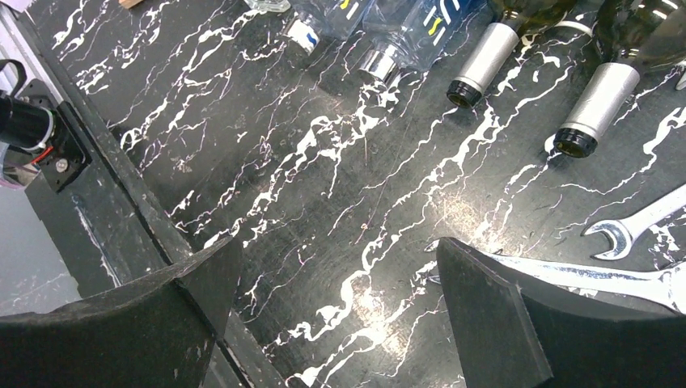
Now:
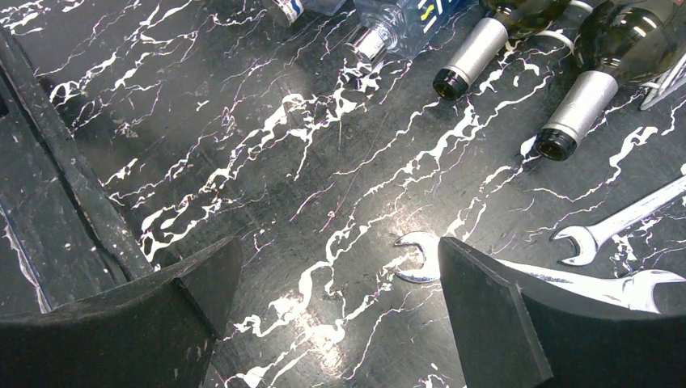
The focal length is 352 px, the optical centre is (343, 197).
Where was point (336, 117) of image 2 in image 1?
[361, 134]
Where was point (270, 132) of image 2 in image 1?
[303, 154]
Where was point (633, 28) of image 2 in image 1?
[652, 12]
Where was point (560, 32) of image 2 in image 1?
[579, 19]
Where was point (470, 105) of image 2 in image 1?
[489, 107]
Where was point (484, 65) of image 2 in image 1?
[498, 68]
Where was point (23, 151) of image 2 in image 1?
[106, 192]
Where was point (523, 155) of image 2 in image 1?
[548, 152]
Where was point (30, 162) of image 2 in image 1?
[112, 201]
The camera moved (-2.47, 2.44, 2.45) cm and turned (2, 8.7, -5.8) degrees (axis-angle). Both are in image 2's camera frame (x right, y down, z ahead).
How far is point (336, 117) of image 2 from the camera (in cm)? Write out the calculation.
Match in image 1: (361, 134)
Lens distortion: small
With the camera's turn undone = (361, 134) rotated by (-2, -8.7, 5.8) degrees = (313, 146)
Shift in y = 146 - 117 = 29 px
Pixels from centre = 146 - 197 = -51 px
Depth = (focal length × move down - pixels from centre × move ahead) / shift = (352 × 2.44 - (-51) × 2.45) / 29 = (858.88 - (-124.95)) / 29 = 983.83 / 29 = 33.9 cm
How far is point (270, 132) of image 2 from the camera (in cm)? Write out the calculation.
Match in image 1: (303, 154)
Lens distortion: small
With the camera's turn undone = (303, 154) rotated by (-2, -8.7, 5.8) degrees = (252, 159)
Shift in y = 159 - 132 = 27 px
Pixels from centre = 159 - 197 = -38 px
Depth = (focal length × move down - pixels from centre × move ahead) / shift = (352 × 2.44 - (-38) × 2.45) / 27 = (858.88 - (-93.1)) / 27 = 951.98 / 27 = 35.3 cm
